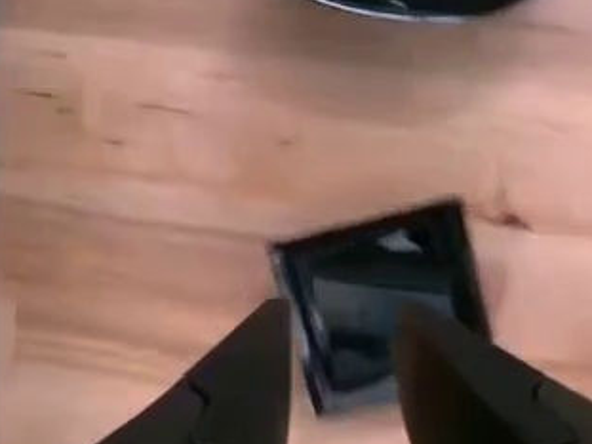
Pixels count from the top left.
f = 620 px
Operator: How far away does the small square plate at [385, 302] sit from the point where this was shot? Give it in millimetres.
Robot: 206 mm
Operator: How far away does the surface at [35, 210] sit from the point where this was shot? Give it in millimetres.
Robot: 215 mm
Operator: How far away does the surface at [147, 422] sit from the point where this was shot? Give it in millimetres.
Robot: 64 mm
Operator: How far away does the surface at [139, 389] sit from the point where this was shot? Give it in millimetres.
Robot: 226 mm
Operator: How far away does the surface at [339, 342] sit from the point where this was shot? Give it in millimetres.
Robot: 209 mm
